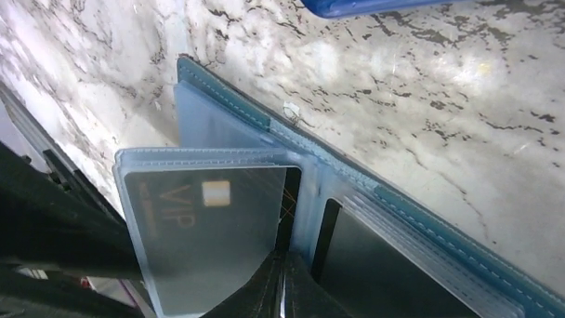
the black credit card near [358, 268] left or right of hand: Right.
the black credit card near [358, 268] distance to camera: 11.3 cm.
